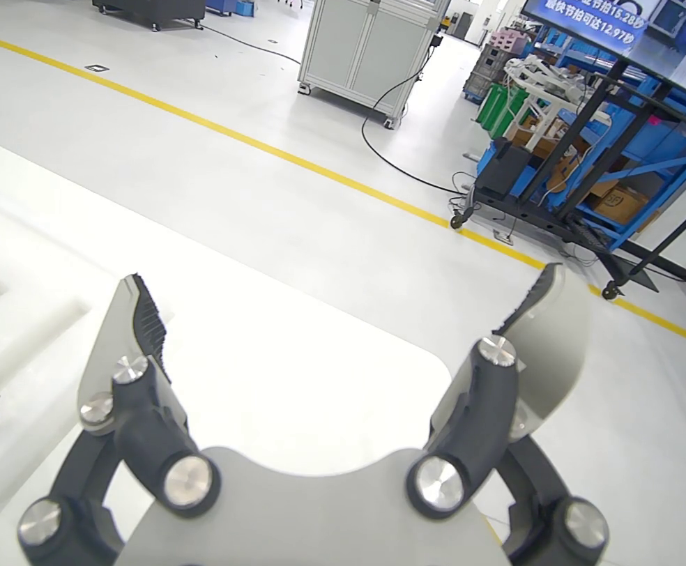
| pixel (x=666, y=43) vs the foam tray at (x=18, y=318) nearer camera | the foam tray at (x=18, y=318) |
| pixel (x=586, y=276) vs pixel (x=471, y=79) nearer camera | pixel (x=586, y=276) |
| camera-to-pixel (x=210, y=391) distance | 0.32 metres |
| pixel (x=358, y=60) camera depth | 2.52 metres |
